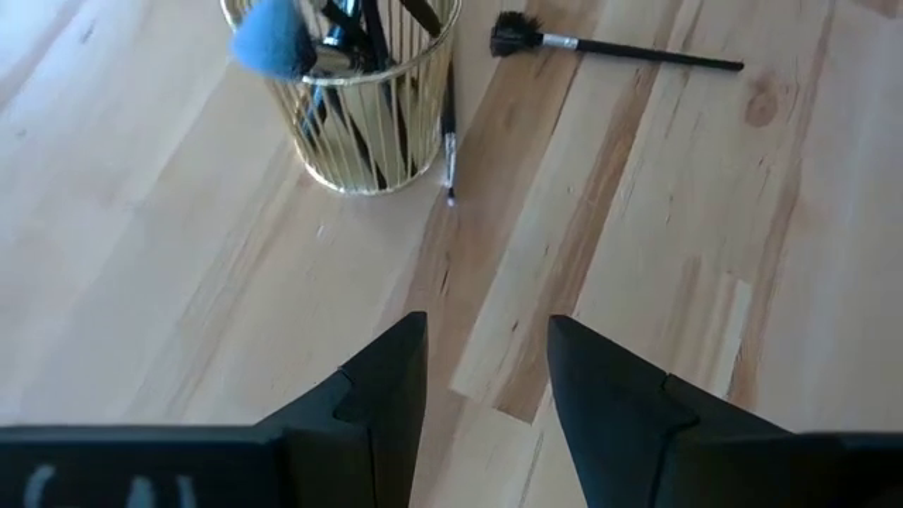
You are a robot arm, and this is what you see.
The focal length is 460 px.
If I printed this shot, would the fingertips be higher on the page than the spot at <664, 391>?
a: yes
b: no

a

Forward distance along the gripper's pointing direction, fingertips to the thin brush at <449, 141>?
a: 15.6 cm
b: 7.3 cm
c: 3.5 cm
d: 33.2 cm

a

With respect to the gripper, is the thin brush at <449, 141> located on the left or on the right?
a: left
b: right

a

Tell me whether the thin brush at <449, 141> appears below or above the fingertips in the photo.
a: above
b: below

a

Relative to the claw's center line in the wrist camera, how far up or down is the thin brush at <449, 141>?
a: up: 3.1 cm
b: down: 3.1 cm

a

